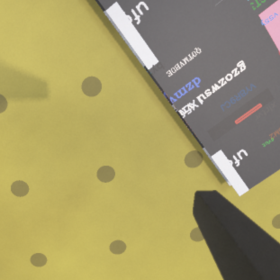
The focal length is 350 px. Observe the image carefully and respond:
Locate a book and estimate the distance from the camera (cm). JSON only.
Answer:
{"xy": [244, 41], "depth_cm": 19.1}

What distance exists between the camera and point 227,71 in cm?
19.5

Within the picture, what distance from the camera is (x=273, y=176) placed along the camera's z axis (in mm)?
237

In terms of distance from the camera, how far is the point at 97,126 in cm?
20.7

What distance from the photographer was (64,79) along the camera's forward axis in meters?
0.195

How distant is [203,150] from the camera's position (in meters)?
0.223

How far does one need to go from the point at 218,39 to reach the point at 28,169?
0.127 meters

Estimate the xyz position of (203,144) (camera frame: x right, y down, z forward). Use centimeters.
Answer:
(3.5, 0.3, 20.5)

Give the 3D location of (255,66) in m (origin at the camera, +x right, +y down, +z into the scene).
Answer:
(0.058, -0.037, 0.197)

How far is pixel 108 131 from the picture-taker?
20.9 centimetres

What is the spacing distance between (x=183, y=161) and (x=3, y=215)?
0.118 meters

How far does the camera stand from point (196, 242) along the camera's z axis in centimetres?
24.3

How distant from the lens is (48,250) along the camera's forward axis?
22.6 centimetres
